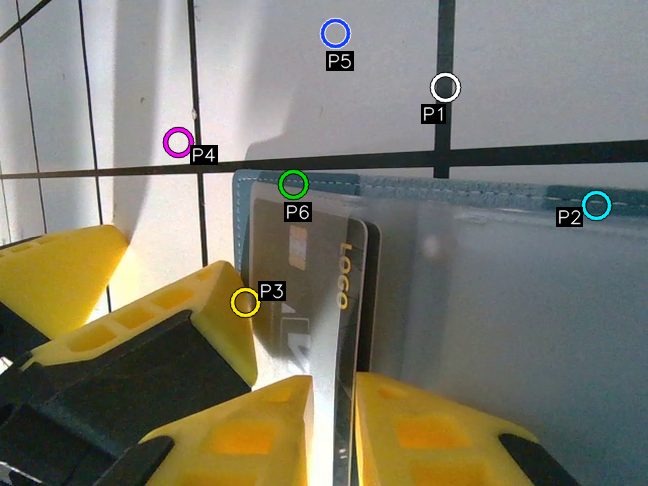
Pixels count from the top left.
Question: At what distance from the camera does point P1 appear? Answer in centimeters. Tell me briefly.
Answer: Estimated at 9.2 cm.

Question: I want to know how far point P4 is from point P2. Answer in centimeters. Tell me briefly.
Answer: Around 14.7 cm, point to point.

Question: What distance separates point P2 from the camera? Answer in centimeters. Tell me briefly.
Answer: Looks like 7.6 cm.

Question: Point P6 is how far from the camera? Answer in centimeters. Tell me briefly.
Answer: Its depth is about 12.5 cm.

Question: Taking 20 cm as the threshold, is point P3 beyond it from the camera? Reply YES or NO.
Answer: NO

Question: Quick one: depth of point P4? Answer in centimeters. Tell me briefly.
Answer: Point P4 sits about 16.4 cm away.

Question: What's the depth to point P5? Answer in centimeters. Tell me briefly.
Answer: Somewhere near 10.9 cm.

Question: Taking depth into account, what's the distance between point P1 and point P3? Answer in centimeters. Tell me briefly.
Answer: approx 8.8 cm

